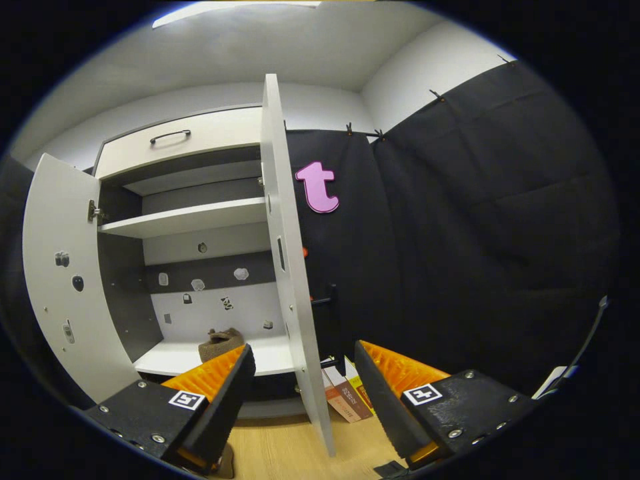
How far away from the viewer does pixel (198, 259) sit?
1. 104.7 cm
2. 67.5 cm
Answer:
2.
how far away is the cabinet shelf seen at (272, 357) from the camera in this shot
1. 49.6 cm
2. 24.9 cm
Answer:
1.
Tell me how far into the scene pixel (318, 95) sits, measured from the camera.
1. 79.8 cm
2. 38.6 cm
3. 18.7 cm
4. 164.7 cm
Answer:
4.
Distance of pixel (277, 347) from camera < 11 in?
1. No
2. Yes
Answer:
1.
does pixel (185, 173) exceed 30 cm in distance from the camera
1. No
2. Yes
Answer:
2.
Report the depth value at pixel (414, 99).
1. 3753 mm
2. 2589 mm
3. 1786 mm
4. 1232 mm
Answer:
4.
